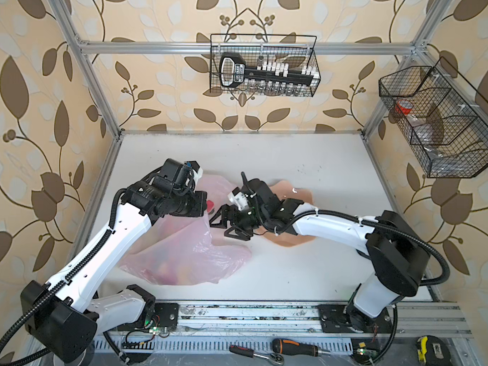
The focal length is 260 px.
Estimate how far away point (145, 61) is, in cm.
99.0
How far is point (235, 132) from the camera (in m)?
1.267
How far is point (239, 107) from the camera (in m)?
1.156
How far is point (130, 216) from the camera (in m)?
0.485
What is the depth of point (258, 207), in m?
0.665
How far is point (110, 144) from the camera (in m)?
1.250
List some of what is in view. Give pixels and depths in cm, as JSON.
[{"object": "black socket holder tool", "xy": [234, 70], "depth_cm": 85.2}]
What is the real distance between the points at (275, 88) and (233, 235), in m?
0.505
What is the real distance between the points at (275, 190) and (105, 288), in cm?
65.7
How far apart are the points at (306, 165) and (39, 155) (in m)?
0.955
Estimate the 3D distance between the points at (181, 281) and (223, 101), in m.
0.715
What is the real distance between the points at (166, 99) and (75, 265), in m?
0.817
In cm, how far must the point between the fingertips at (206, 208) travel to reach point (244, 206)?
11.6
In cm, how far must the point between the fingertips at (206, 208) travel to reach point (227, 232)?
12.5
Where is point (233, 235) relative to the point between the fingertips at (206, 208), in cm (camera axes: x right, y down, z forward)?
8.1, 9.2, 4.1
